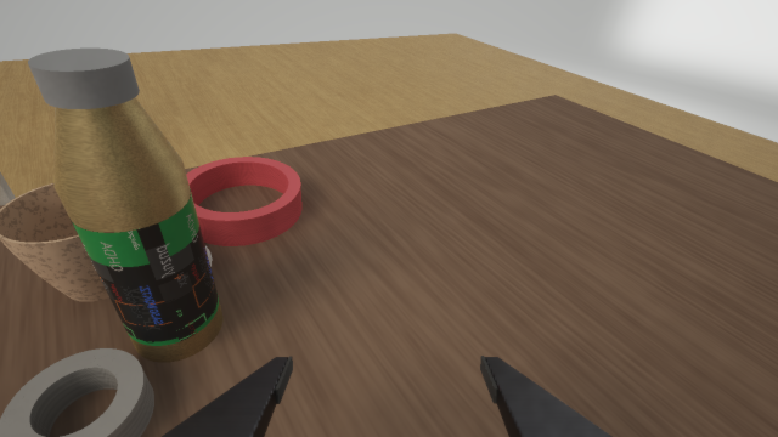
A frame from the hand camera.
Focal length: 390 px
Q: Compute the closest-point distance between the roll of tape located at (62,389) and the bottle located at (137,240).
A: About 0.8cm.
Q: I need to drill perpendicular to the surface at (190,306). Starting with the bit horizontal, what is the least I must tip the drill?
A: About 0 degrees.
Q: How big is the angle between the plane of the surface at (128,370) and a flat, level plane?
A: About 0 degrees.
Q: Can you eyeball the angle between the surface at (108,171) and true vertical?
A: About 19 degrees.
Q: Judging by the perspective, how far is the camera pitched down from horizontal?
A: About 36 degrees.
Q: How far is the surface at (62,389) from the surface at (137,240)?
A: About 8.8cm.
